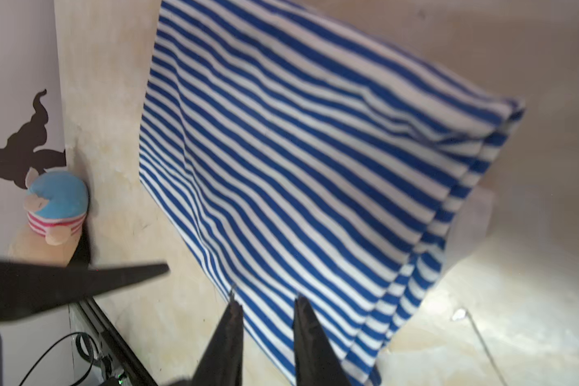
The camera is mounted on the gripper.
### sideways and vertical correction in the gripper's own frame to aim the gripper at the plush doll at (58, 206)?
28.1 centimetres to the left and 13.7 centimetres down.

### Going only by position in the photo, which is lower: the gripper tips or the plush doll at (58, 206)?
The gripper tips.

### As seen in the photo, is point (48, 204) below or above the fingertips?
Above.

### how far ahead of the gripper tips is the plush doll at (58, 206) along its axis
24.8 centimetres.

